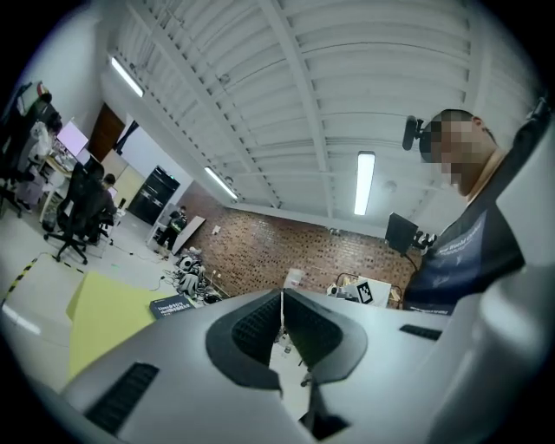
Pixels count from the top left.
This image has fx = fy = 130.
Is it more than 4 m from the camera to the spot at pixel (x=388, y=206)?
No.
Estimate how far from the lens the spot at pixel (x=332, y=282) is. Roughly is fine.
2.2 m.
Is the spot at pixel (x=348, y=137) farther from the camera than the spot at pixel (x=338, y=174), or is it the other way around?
It's the spot at pixel (x=338, y=174).
